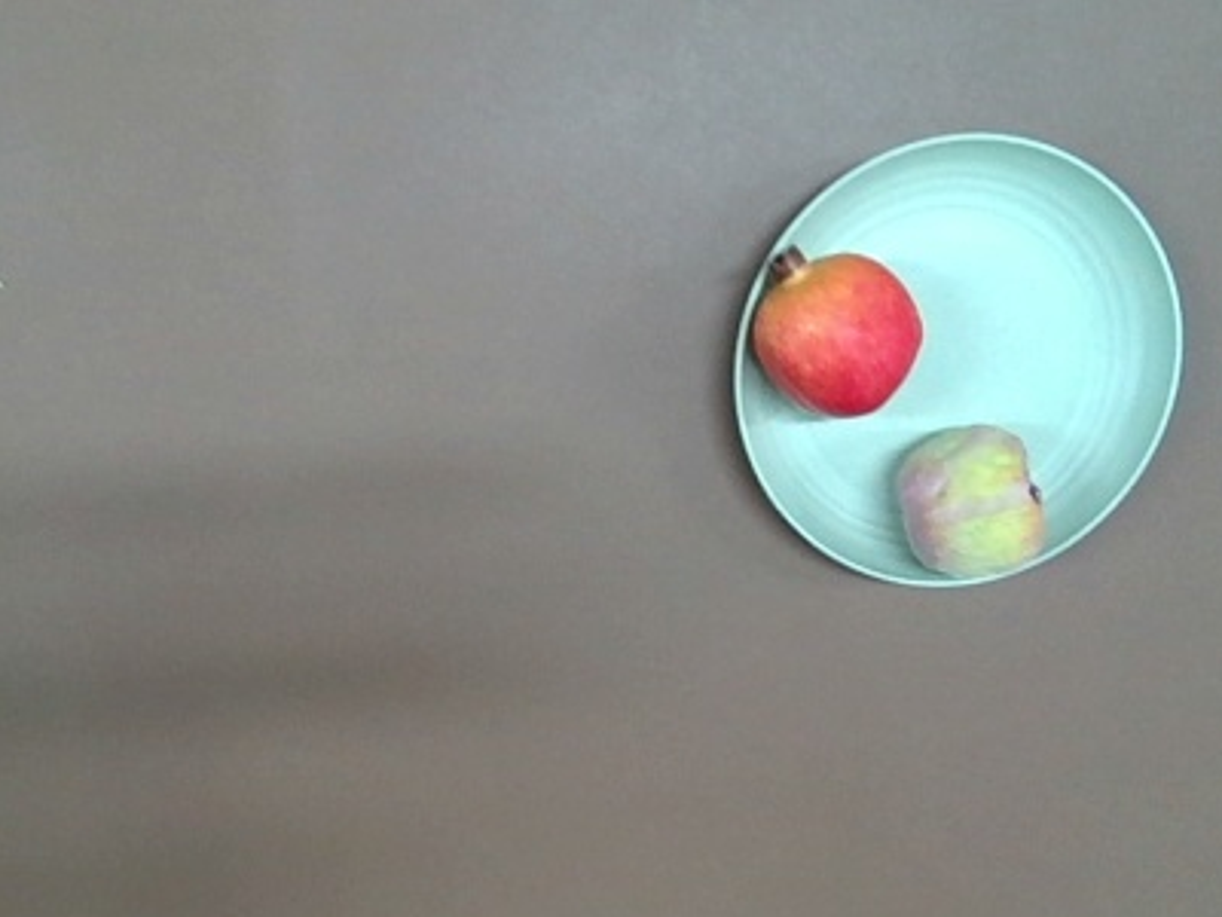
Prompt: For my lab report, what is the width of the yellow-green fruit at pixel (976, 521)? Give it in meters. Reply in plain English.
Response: 0.061 m

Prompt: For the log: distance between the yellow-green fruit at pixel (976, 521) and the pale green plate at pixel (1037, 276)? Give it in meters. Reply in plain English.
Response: It's about 0.138 m.

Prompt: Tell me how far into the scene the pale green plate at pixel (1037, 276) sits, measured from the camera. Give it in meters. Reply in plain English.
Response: That's 0.601 m.

